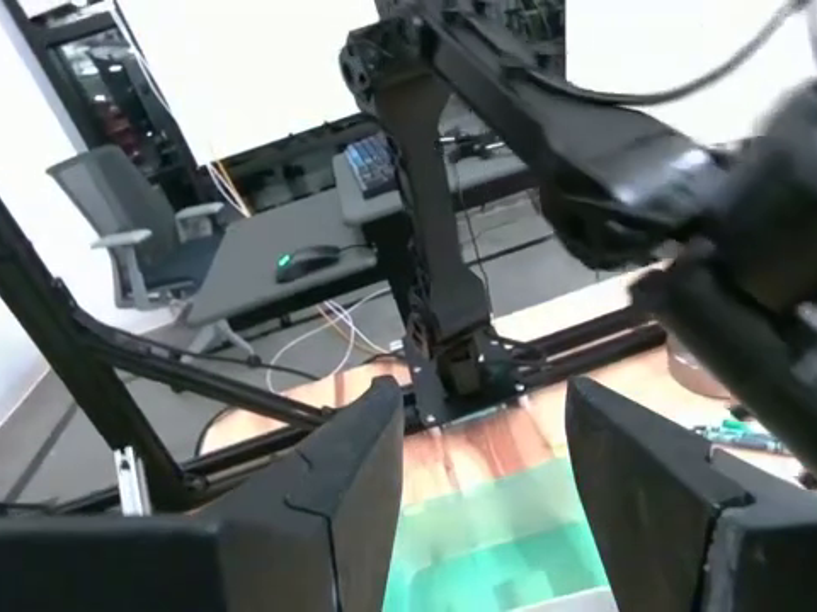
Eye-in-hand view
Query: What is the fingertip distance to the green tray at (508, 544)? Measure in meters.
Result: 0.419
